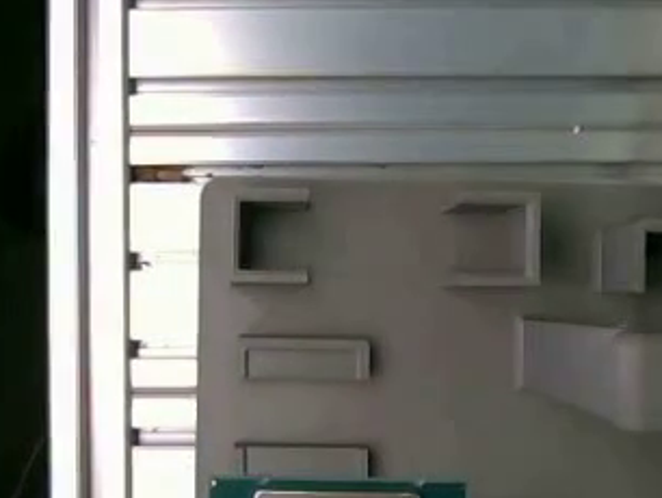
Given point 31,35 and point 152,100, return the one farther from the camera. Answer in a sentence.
That would be point 31,35.
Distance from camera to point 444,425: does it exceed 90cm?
no
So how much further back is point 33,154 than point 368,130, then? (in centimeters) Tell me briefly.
Just about 80.6cm.
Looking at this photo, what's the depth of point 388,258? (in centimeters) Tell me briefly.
Roughly 38.6cm from the viewpoint.
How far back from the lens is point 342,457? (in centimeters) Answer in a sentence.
It's about 36.9cm away.
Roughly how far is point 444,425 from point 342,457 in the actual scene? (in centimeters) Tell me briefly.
Around 4.9cm, point to point.
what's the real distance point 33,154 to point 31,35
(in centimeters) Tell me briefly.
About 17.1cm apart.
